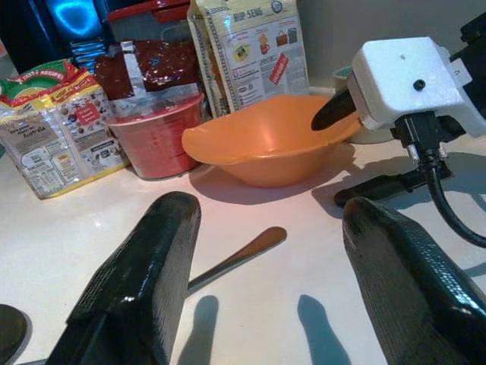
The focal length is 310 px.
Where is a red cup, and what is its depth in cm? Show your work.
Position in the image: (149, 138)
Edge pixels: (156, 112), (175, 174)
Size in the image = √((175 − 156)² + (174 − 112)²) = 65 px
Actual size ≈ 8.1 cm
Distance = focal length × actual size ÷ size in the image = 310 × 8.1 ÷ 65 = 38.6 cm
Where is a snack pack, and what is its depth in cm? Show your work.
Position in the image: (254, 36)
Edge pixels: (199, 59), (301, 34)
Size in the image = √((301 − 199)² + (59 − 34)²) = 105 px
Actual size ≈ 15.1 cm
Distance = focal length × actual size ÷ size in the image = 310 × 15.1 ÷ 105 = 44.6 cm
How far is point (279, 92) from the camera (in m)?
0.453
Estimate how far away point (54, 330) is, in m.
0.202
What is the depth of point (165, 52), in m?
0.451
